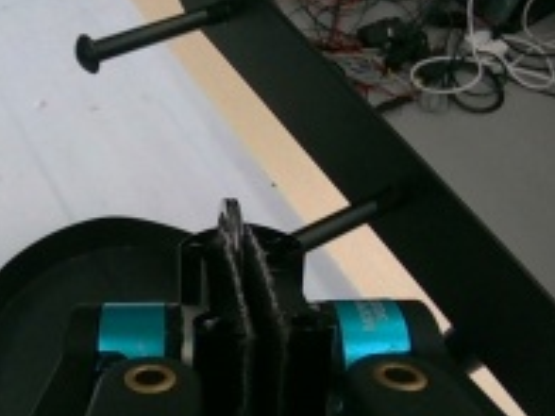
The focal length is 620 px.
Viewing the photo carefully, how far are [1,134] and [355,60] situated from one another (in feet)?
3.731

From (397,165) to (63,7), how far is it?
1.173ft

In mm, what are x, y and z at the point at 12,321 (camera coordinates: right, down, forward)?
(-131, 56, 287)

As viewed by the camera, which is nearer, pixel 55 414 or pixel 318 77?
pixel 55 414

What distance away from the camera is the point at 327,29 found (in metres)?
1.457

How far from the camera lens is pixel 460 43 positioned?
1.472 m

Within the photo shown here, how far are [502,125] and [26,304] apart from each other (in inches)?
49.40

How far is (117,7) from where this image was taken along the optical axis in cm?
42.4

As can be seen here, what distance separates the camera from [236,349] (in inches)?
3.21

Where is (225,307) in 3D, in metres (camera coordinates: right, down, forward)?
(-0.008, 0.015, 0.089)

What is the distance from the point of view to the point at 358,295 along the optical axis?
0.339 meters

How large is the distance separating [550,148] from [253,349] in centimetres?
140.7

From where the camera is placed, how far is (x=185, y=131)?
0.375 m

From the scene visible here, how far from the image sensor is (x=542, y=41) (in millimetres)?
1528

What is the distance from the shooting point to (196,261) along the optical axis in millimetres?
107

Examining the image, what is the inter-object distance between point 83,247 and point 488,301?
22.9 cm

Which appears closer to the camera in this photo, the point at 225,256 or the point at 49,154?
the point at 225,256

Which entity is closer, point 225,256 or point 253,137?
point 225,256

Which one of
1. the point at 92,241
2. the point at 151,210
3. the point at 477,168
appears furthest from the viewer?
the point at 477,168

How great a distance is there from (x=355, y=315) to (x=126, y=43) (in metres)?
0.092

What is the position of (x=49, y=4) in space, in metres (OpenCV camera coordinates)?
(-0.158, -0.142, 0.417)

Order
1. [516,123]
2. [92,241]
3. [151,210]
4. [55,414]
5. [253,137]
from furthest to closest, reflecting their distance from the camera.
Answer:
[516,123] → [253,137] → [151,210] → [92,241] → [55,414]

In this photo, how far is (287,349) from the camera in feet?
0.257
